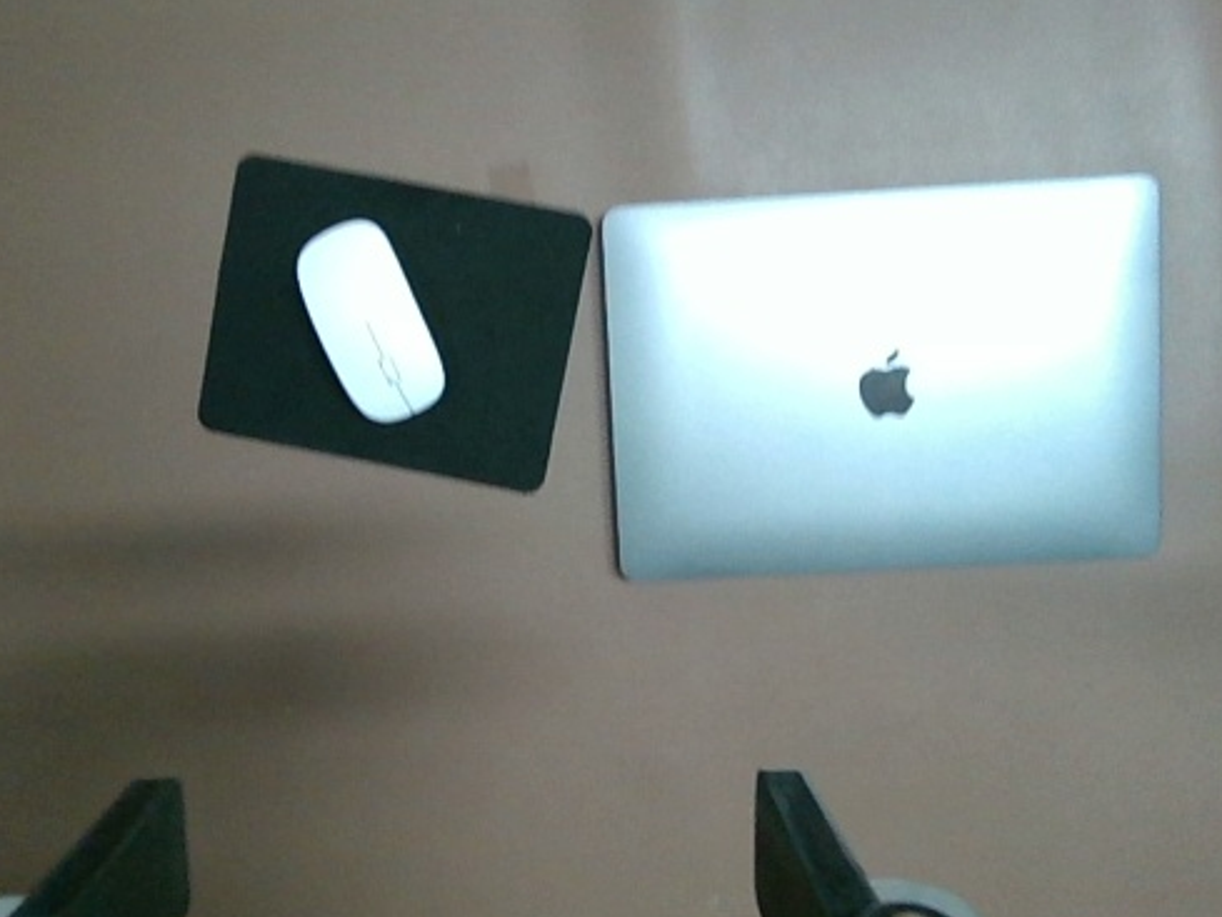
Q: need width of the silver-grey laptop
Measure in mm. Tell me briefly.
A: About 208 mm, judging by the image.
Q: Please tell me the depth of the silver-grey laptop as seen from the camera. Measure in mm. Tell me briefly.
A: About 540 mm from the camera.
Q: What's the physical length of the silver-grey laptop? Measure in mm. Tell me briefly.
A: I make the silver-grey laptop about 303 mm.
